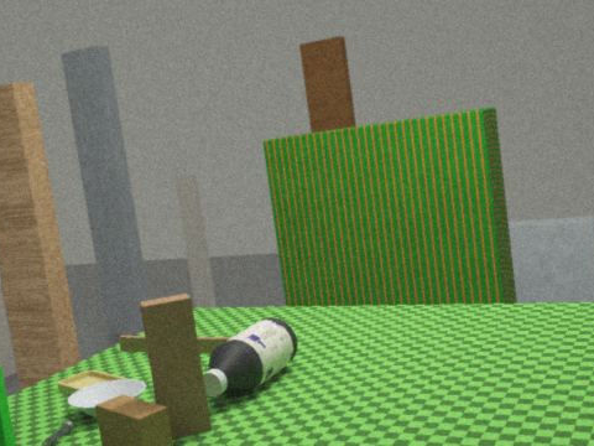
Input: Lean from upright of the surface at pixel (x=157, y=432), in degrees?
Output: 0 deg.
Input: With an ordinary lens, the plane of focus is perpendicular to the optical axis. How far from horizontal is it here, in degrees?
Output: 83 deg.
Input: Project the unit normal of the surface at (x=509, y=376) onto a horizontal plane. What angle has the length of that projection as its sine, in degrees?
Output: 0 deg.
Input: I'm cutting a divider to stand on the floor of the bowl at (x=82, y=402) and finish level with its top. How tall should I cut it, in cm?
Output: 2 cm.
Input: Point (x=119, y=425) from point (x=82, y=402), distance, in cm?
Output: 17 cm.
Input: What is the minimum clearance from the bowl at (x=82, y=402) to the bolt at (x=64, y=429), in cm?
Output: 2 cm.
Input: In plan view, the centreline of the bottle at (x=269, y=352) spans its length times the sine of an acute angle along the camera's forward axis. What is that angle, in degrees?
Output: 65 deg.
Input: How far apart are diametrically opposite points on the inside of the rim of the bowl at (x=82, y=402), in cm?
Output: 9 cm.
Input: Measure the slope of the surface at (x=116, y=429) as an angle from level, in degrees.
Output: 90 deg.
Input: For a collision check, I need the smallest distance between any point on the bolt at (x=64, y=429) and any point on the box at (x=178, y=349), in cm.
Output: 12 cm.
